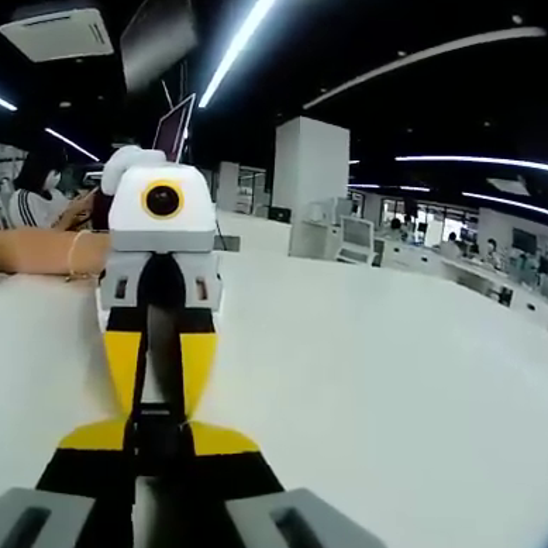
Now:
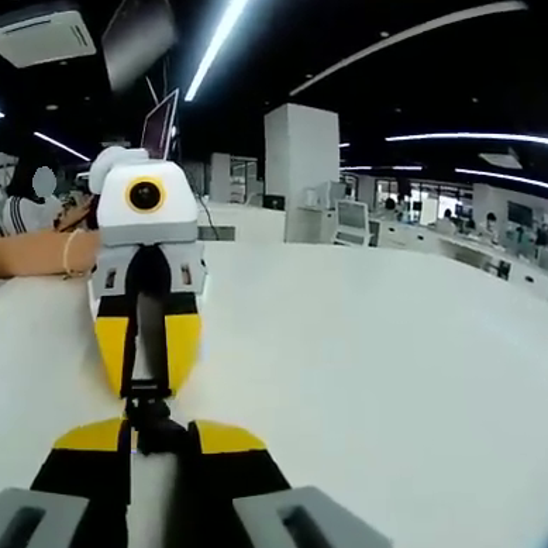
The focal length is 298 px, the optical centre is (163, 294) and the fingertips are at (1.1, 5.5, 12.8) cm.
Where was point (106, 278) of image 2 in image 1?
[116, 286]
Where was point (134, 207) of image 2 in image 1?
[150, 212]
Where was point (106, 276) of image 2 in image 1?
[116, 284]
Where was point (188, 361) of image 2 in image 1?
[201, 381]
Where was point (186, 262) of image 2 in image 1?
[201, 275]
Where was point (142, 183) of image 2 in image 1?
[161, 187]
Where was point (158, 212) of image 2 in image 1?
[175, 218]
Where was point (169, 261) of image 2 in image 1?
[183, 272]
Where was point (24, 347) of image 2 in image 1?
[24, 352]
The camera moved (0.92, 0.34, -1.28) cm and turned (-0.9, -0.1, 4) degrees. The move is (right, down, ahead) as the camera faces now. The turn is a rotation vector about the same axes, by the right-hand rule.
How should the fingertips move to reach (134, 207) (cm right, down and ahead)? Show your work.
In image 1: (150, 212)
Lens distortion: too large to triangulate
Estimated depth ≈ 20.5 cm
Right of the camera ≈ -2.1 cm
Down from the camera ≈ -6.2 cm
Offset = (right, down, depth) - fingertips = (-2.1, -6.2, 20.5) - (1.1, 5.5, 12.8) = (-3.2, -11.7, 7.7) cm
Would the fingertips close on that exact spot? no
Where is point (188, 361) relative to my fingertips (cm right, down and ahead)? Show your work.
In image 1: (201, 381)
Lens distortion: too large to triangulate
Estimated depth ≈ 15.7 cm
Right of the camera = (x - centre x) * depth / focal length = (188 - 163) * 15.7 / 298 = 1.3 cm
Down from the camera = (y - centre y) * depth / focal length = (361 - 294) * 15.7 / 298 = 3.5 cm
Offset = (right, down, depth) - fingertips = (1.3, 3.5, 15.7) - (1.1, 5.5, 12.8) = (0.2, -2.0, 2.9) cm
Would the fingertips close on that exact spot? no
